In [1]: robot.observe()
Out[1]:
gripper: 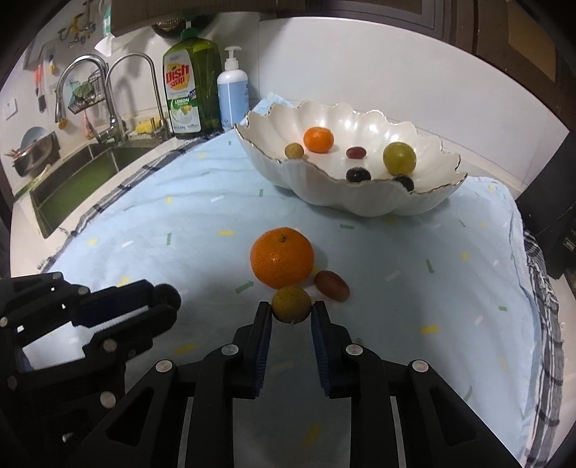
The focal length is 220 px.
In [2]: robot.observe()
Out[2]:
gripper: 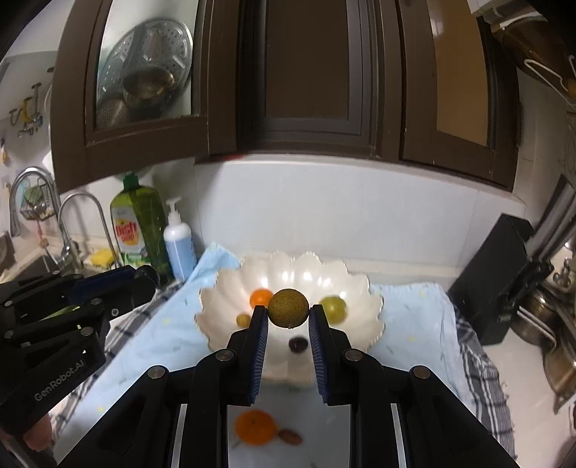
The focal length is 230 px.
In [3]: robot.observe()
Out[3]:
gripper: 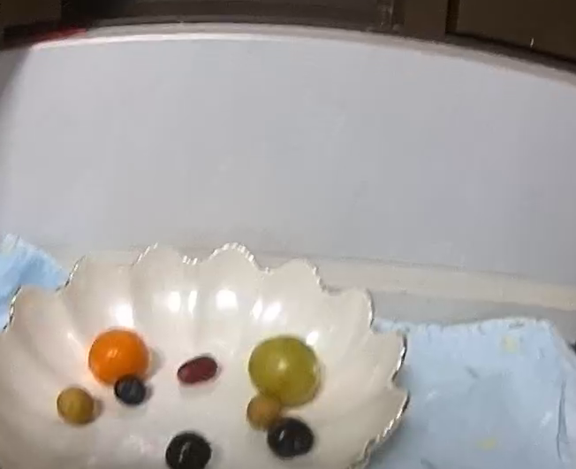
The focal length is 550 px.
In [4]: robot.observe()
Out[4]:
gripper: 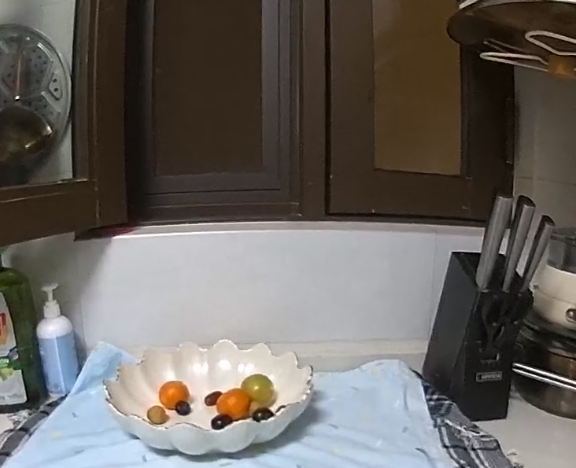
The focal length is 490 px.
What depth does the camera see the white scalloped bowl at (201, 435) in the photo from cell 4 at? 19.2 inches
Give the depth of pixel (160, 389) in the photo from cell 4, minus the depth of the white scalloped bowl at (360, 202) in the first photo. 19.0 inches
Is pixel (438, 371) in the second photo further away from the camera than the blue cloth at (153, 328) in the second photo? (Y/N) N
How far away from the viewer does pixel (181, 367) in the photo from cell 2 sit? 10.6 inches
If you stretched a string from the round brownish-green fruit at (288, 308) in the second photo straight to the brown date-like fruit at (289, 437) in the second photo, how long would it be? 7.8 inches
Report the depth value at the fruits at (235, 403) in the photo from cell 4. 23.8 inches
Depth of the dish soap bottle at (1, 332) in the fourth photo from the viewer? 24.4 inches
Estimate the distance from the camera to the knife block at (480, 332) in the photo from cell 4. 24.2 inches
